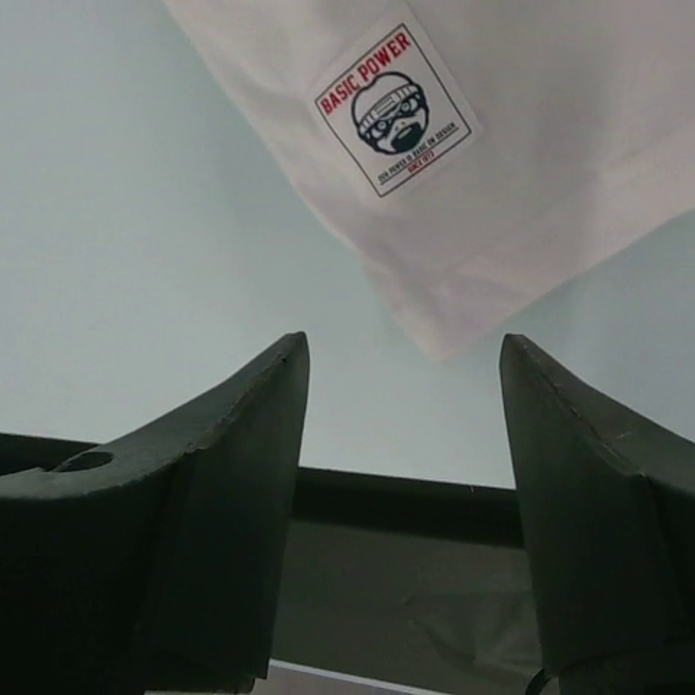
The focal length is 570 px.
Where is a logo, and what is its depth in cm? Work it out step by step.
Location: (391, 107)
Endpoints: (352, 48), (427, 170)
Apparent span = sqrt((427 - 352)^2 + (170 - 48)^2) = 143 px
Physical span: about 4.2 cm
Distance = focal length * physical span / apparent span = 570 * 4.2 / 143 = 16.7 cm
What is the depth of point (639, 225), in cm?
17.3
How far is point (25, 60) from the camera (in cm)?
20.1
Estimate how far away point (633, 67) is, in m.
0.155
